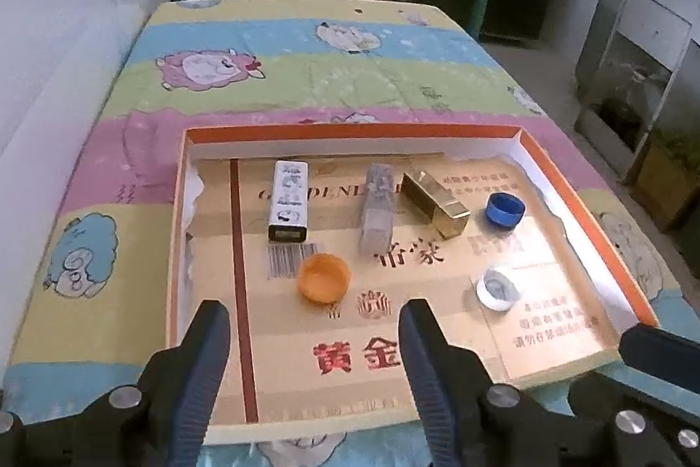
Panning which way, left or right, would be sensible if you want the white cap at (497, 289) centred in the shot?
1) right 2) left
1)
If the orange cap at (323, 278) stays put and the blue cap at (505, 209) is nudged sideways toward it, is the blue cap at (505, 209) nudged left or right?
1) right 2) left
2)
